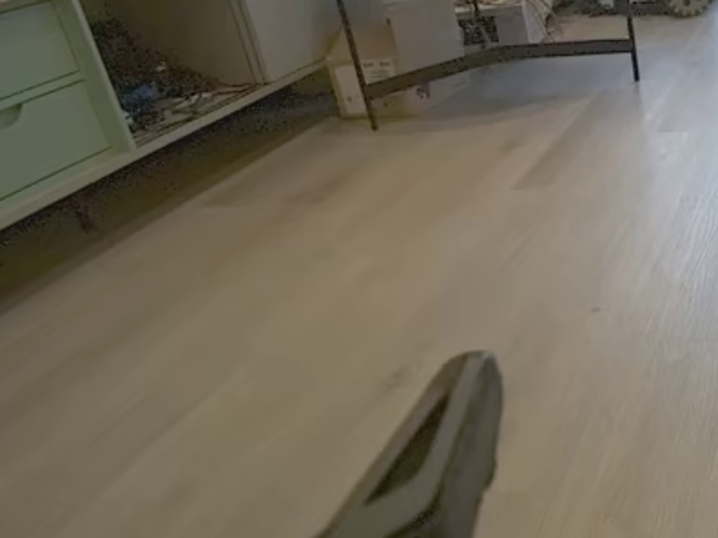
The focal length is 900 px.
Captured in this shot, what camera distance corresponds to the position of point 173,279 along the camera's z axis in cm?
177.5

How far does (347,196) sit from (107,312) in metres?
0.51

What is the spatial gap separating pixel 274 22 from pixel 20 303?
35.35 inches

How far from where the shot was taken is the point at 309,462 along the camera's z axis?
1.10 m

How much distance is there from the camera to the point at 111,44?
7.952 ft

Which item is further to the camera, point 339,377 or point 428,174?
point 428,174

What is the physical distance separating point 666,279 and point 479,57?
140.1 cm

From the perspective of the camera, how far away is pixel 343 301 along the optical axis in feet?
4.87

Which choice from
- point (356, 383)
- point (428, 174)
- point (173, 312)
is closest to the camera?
point (356, 383)

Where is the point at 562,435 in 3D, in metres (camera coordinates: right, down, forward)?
(0.219, 0.188, 0.993)

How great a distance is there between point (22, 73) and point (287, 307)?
70.7cm

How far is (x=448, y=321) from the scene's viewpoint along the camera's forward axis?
1.32m

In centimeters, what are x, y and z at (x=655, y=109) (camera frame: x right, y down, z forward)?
(67.2, -37.7, 202.2)

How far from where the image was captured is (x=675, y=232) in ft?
4.52

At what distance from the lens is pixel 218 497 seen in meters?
1.09

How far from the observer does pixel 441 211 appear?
1.75 meters

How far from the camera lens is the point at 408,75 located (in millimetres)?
2377

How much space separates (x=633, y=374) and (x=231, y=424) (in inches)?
19.95

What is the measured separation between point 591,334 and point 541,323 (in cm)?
8.3

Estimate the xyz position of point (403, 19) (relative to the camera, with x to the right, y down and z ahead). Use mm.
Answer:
(108, -645, 2380)

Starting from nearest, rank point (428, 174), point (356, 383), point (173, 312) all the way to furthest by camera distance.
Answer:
point (356, 383)
point (173, 312)
point (428, 174)
